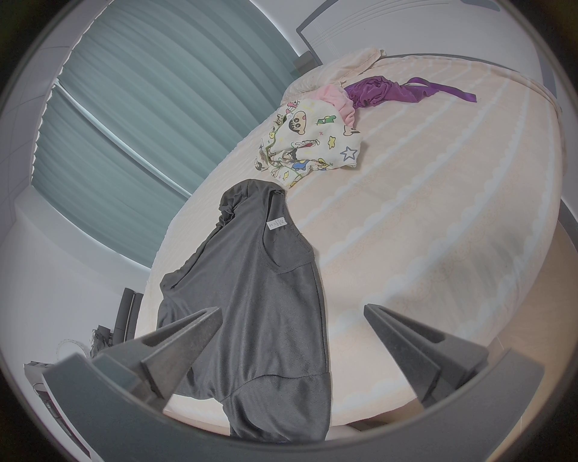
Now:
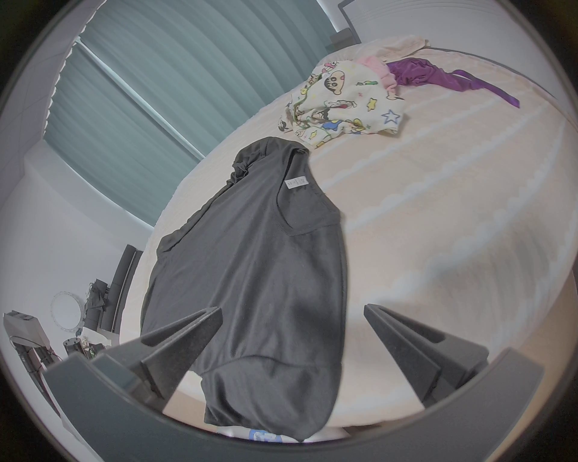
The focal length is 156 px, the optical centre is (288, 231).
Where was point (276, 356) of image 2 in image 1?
[279, 372]
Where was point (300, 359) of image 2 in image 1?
[297, 372]
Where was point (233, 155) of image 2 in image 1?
[218, 196]
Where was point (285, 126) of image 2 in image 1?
[261, 166]
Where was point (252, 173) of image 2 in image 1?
[238, 215]
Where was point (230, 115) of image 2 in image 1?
[210, 151]
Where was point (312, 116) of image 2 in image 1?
[283, 157]
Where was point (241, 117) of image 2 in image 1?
[221, 152]
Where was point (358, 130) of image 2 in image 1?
[323, 167]
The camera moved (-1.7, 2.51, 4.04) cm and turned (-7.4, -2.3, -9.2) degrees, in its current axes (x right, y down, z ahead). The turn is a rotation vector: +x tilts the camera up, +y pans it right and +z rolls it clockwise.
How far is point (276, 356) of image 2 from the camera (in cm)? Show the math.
Same point in image 1: (279, 372)
Lens distortion: too large to triangulate
Depth by eye ≈ 11.5 cm
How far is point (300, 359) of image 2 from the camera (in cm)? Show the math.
Same point in image 1: (297, 372)
Lens distortion: too large to triangulate
Depth by eye ≈ 10.5 cm
